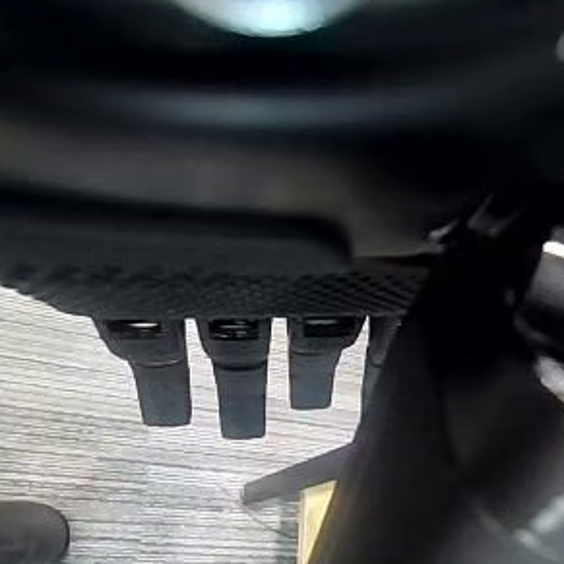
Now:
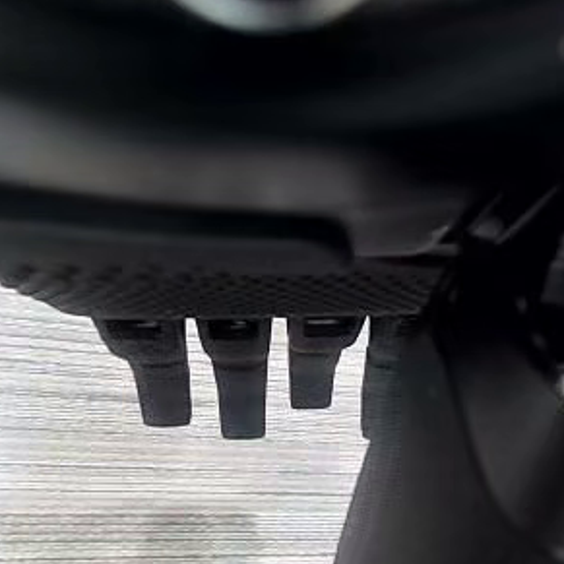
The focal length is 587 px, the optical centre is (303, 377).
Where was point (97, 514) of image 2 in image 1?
out of view
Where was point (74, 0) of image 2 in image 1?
on the gripper
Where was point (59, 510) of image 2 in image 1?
out of view
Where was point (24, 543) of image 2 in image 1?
out of view
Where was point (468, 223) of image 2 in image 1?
on the gripper
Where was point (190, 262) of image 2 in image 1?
on the gripper
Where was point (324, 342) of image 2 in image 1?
on the gripper
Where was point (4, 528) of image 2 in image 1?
out of view
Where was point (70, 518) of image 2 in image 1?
out of view
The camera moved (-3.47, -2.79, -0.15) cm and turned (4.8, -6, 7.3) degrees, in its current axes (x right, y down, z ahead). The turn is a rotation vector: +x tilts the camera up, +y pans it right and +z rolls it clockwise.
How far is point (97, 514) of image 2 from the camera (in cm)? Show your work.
Match in image 1: out of view, so can't triangulate
Estimated depth ≈ 54.4 cm
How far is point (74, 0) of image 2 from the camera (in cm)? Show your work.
Match in image 1: it moves with the camera, so can't triangulate
Estimated depth ≈ 4.3 cm
